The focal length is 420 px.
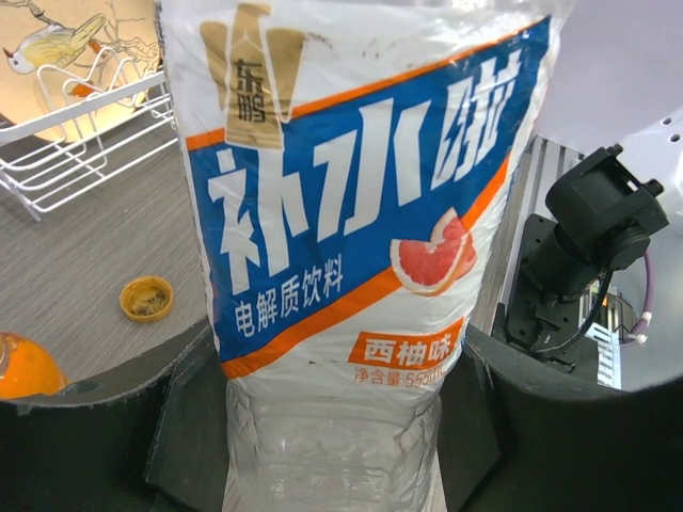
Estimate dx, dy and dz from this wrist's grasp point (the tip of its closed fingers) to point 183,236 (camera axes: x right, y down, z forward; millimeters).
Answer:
(-150, -39, 254)

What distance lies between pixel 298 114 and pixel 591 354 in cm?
43.9

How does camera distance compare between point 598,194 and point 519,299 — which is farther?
point 519,299

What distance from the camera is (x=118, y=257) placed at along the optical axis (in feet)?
1.227

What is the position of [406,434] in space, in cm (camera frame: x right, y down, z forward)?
(1.5, 4.0, 9.5)

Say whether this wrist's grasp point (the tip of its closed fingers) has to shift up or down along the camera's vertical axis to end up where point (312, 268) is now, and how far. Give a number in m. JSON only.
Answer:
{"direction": "up", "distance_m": 0.017}

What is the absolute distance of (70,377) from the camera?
30.2cm

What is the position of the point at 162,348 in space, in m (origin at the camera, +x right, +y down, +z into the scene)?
(-0.043, 0.021, 0.099)

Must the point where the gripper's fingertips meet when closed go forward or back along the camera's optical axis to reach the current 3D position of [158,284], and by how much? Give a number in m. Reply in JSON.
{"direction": "forward", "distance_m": 0.208}

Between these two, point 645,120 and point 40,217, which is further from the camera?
point 645,120

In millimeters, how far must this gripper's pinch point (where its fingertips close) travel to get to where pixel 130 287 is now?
264

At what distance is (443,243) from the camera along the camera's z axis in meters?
0.068

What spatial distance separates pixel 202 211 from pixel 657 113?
70.3 cm

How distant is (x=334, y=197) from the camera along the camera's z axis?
0.207ft

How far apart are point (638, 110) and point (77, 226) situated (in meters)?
0.707

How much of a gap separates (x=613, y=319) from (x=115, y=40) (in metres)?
0.606

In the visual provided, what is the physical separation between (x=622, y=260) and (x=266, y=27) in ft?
1.250

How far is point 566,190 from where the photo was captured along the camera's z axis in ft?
1.190

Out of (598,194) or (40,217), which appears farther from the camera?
(40,217)

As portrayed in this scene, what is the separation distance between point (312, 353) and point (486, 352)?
42 millimetres

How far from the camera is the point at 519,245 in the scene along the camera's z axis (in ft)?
1.617

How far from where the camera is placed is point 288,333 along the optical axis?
0.077 meters

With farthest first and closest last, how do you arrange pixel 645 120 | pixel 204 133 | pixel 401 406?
pixel 645 120, pixel 401 406, pixel 204 133

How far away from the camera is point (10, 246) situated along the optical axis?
0.359 meters

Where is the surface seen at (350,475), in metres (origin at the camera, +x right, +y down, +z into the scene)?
(0.002, 0.053, 0.103)

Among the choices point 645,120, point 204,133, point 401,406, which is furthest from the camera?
point 645,120

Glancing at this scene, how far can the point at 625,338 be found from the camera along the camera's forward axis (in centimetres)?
42.8
